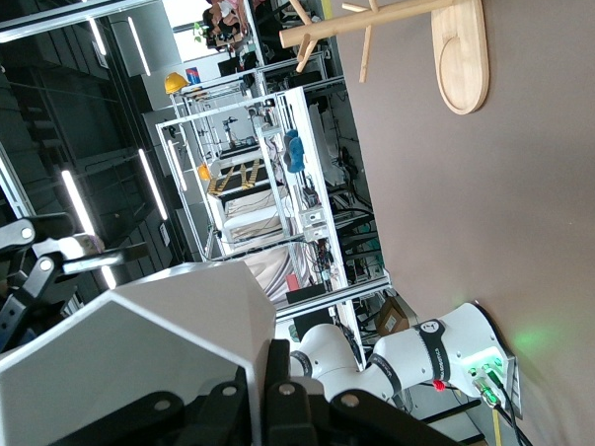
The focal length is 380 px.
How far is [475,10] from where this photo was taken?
57.0 centimetres

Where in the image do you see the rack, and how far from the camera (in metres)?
(401,13), 0.598 metres

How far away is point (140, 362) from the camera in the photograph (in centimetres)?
16.5

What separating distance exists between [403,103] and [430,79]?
167mm

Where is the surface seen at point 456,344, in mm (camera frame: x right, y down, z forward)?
(338, 259, 814)

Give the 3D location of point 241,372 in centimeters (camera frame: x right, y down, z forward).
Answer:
(-1.9, 5.1, 13.1)

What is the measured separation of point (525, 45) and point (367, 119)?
2.472 feet

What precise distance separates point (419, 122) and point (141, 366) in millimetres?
852

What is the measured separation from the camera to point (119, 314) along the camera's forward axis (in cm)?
14.8

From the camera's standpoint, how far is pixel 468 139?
0.711 meters

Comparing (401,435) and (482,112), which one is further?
(482,112)

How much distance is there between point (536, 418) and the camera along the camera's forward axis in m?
0.757

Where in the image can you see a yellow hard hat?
(176, 81)

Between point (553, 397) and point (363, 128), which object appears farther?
point (363, 128)

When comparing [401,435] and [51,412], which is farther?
[51,412]

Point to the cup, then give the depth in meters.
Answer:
(131, 366), 0.162 meters

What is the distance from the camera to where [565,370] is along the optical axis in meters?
0.626

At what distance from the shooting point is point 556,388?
0.663 meters

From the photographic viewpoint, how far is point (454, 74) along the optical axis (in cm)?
66.9

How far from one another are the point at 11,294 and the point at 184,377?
199mm
